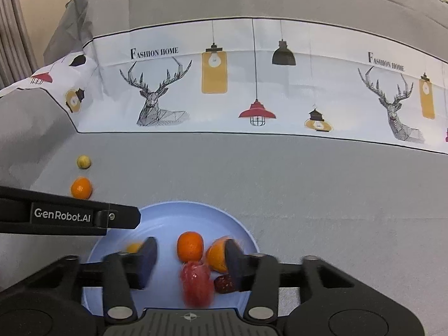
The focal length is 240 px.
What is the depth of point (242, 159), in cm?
40.4
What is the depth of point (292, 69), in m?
0.469
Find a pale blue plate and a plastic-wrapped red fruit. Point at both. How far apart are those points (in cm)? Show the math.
Pale blue plate: at (163, 220), depth: about 31.4 cm
Plastic-wrapped red fruit: at (195, 274), depth: about 23.3 cm
Offset across the image: about 6.0 cm
Depth offset = 31.4 - 23.3 = 8.1 cm
Straight-line distance = sqrt(offset across the image^2 + depth offset^2) = sqrt(6.0^2 + 8.1^2) = 10.1 cm
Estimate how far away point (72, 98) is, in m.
0.506
